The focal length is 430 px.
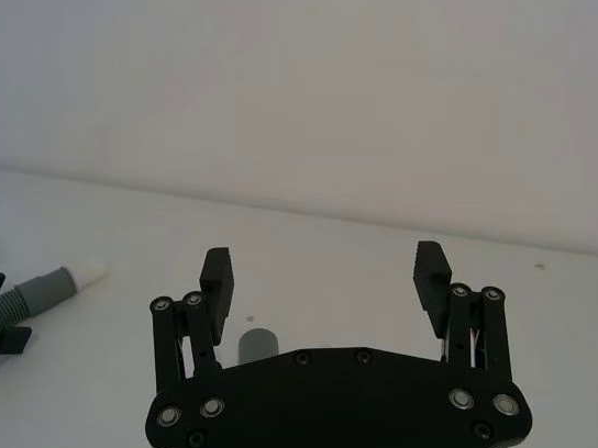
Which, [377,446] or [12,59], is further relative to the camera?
[12,59]

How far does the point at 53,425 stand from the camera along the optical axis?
29.7 centimetres

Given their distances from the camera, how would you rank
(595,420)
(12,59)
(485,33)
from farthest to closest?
(12,59), (485,33), (595,420)

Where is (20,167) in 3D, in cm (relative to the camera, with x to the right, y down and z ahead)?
(-42.9, -8.8, 66.6)

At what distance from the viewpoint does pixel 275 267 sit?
1.521ft

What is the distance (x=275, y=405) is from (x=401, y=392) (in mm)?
32

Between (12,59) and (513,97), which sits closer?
(513,97)

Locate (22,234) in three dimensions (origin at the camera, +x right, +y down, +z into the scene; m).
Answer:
(-0.321, 0.012, 0.504)

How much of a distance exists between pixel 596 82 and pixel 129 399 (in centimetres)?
50.1

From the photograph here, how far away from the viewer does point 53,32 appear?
21.01 inches

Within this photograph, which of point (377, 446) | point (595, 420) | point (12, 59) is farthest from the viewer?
point (12, 59)

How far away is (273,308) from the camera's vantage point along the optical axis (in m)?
0.41

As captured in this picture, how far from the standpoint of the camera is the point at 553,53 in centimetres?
40.5

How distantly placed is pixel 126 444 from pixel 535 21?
0.49 metres

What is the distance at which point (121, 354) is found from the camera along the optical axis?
0.36 meters

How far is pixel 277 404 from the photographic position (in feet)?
0.36

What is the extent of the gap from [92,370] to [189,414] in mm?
276

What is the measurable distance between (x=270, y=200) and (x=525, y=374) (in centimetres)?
35.5

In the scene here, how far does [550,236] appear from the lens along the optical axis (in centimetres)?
50.2

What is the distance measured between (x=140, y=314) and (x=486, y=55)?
41.8 cm

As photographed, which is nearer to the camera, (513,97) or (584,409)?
(584,409)

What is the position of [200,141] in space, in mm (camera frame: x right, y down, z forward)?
(-127, -108, 559)

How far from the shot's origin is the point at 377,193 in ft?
1.74
